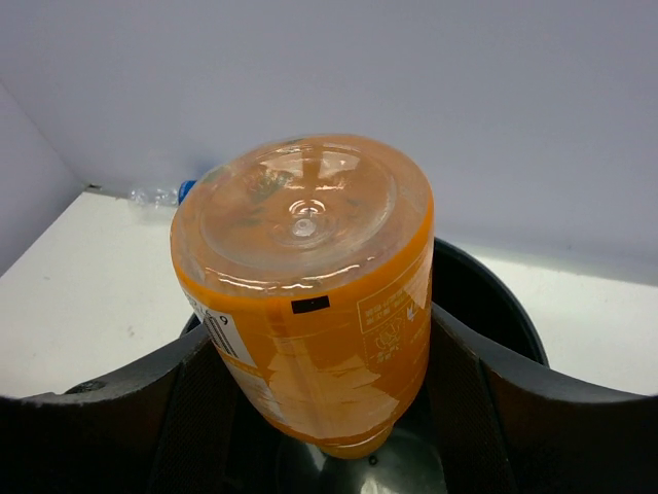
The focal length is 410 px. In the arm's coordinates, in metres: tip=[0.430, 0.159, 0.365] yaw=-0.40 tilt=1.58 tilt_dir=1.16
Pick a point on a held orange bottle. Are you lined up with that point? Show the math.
Held orange bottle: at (308, 300)
Going straight down, the gripper lands at: (333, 302)
Offset right in the image ≈ 0.004 m
Offset up in the image ≈ -0.036 m
Image right, in the arm's axes = (cos(yaw), sin(yaw)) = (cos(-0.40), sin(-0.40)) = (0.921, -0.389)
Image up, in the arm's axes = (-sin(yaw), cos(yaw)) = (0.389, 0.921)
Move = offset right × image right + offset up × image up = 0.004 × (0.921, -0.389) + (-0.036) × (0.389, 0.921) = (-0.010, -0.035) m
Goal = tip + move = (0.430, 0.159) + (-0.010, -0.035) = (0.420, 0.124) m
Length of the move = √((-0.010)² + (-0.035)²) = 0.036 m
Lined up (within 0.02 m)? 0.036 ≥ 0.02, so no
